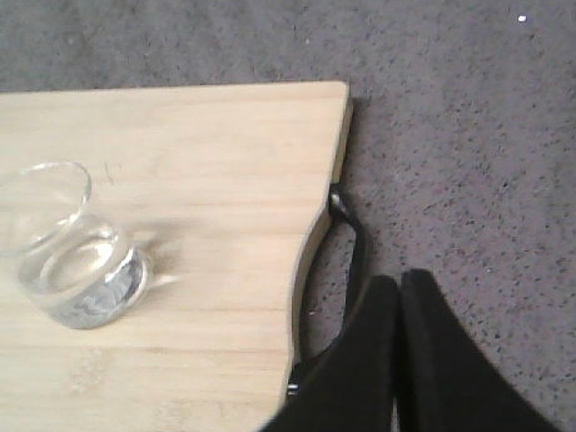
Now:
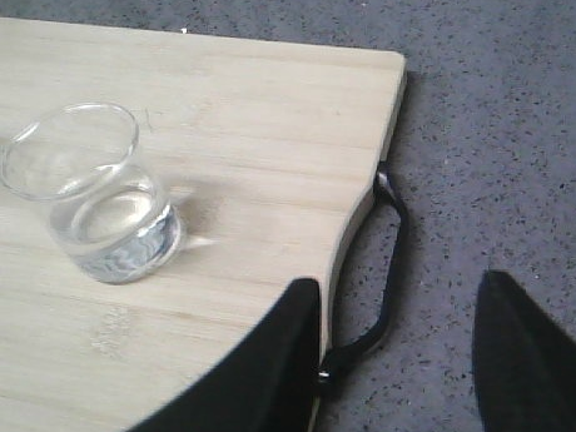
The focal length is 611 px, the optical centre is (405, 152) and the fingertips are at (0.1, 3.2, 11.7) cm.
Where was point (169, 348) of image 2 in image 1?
[144, 381]
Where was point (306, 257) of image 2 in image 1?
[267, 280]
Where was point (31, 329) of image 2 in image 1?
[12, 381]
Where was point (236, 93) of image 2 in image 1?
[190, 137]
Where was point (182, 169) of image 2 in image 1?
[142, 215]
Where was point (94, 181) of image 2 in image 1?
[54, 233]
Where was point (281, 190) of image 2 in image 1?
[239, 222]
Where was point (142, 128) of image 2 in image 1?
[100, 180]
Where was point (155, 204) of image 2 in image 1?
[117, 249]
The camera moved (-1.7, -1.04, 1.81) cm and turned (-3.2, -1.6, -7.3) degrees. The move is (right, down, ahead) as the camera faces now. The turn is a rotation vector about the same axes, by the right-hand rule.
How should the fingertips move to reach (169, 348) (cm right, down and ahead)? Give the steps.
In image 1: (144, 381)
Lens distortion: small
Without the rotation = (144, 381) rotated by (3.2, 1.6, 7.3) degrees = (144, 308)
Disparity in y = 308 − 348 = -40 px
Pixels from centre = 308 − 152 = 156 px
Depth = (focal length × move down − pixels from centre × move ahead) / disparity = (611 × (-1.04) − 156 × 1.81) / (-40) = (-635.44 − 282.36) / (-40) = -917.8 / (-40) = 22.9 cm
Right of the camera ≈ -8.7 cm
Down from the camera ≈ 7.3 cm
From the fingertips = (right, down, depth) − fingertips = (-8.7, 7.3, 22.9) − (0.1, 3.2, 11.7) = (-8.8, 4.1, 11.2) cm
Between the fingers? no
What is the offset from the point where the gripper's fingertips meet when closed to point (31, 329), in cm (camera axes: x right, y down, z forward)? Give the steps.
In image 1: (12, 381)
Lens distortion: small
Without the rotation = (12, 381) rotated by (3.2, 1.6, 7.3) degrees = (19, 291)
Disparity in y = 291 − 329 = -38 px
Pixels from centre = 291 − 152 = 139 px
Depth = (focal length × move down − pixels from centre × move ahead) / disparity = (611 × (-1.04) − 139 × 1.81) / (-38) = (-635.44 − 251.59) / (-38) = -887.03 / (-38) = 23.3 cm
Right of the camera ≈ -14.1 cm
Down from the camera ≈ 6.7 cm
From the fingertips = (right, down, depth) − fingertips = (-14.1, 6.7, 23.3) − (0.1, 3.2, 11.7) = (-14.2, 3.5, 11.6) cm
Between the fingers? no
